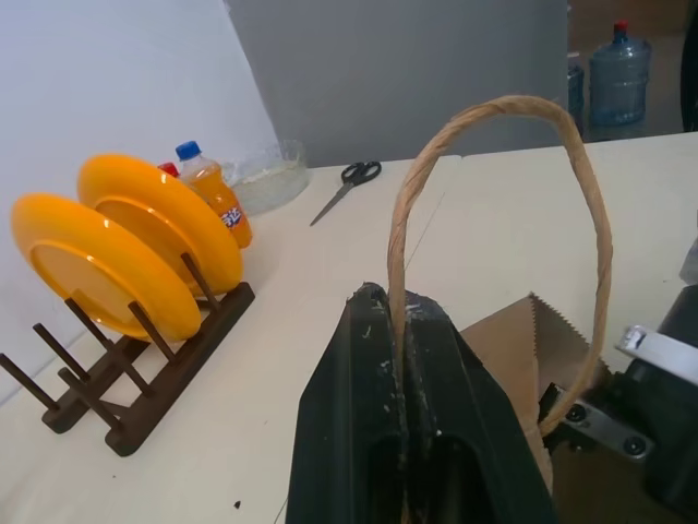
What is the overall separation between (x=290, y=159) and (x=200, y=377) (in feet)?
1.697

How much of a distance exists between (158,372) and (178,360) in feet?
0.067

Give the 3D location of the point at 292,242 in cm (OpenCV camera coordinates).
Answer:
(-7.3, -3.0, 58.1)

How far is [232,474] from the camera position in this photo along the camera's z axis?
317 mm

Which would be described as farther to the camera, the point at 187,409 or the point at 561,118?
the point at 187,409

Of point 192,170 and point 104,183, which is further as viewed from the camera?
point 192,170

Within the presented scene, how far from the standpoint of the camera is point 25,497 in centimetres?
36.1

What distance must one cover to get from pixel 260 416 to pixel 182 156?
389 mm

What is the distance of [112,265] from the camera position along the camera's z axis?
0.357m

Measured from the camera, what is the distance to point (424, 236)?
508 mm

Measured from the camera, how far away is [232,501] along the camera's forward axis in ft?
0.980

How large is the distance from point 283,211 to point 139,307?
341 mm

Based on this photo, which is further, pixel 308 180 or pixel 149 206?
pixel 308 180

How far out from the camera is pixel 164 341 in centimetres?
40.1

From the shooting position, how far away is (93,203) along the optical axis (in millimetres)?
476

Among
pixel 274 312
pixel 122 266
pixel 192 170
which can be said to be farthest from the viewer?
pixel 192 170

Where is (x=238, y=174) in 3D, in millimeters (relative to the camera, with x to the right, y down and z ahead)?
(-204, -170, 804)

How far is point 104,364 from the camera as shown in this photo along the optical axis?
45.1 centimetres

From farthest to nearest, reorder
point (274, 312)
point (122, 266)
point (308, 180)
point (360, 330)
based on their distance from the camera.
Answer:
1. point (308, 180)
2. point (274, 312)
3. point (122, 266)
4. point (360, 330)

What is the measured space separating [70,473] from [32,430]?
0.333 feet

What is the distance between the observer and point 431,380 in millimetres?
64

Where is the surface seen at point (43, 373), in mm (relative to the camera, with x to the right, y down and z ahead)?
(-361, 129, 507)

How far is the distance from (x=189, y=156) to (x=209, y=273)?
220 millimetres
